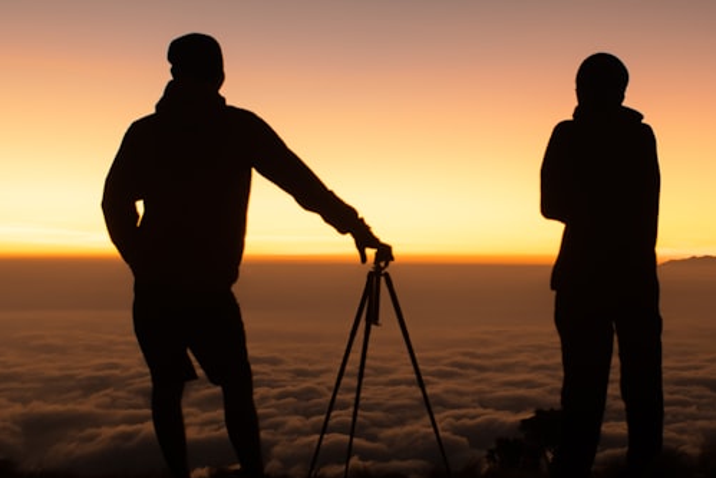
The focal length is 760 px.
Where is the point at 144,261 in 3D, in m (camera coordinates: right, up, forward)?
(-1.23, -0.13, 4.52)

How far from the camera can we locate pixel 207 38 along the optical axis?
4.65 metres

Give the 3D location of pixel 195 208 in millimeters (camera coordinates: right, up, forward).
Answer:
(-934, 175, 4508)

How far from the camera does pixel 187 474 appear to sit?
15.0 ft

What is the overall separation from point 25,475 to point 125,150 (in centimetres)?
263

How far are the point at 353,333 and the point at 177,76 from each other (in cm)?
208

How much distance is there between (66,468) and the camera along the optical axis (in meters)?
6.38

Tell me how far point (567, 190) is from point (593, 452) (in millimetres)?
1507

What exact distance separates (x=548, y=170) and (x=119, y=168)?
8.29ft

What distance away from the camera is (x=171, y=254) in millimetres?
4497

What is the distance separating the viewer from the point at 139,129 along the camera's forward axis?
15.1 feet

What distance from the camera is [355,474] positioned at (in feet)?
19.7

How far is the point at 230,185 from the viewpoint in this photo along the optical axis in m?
4.59

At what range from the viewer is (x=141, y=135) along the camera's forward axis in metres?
4.59

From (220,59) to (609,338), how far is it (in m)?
2.85

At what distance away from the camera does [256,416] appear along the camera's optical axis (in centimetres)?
487

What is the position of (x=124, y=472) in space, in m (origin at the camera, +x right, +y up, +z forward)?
(-1.89, -1.90, 6.38)

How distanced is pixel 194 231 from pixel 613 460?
10.2 feet
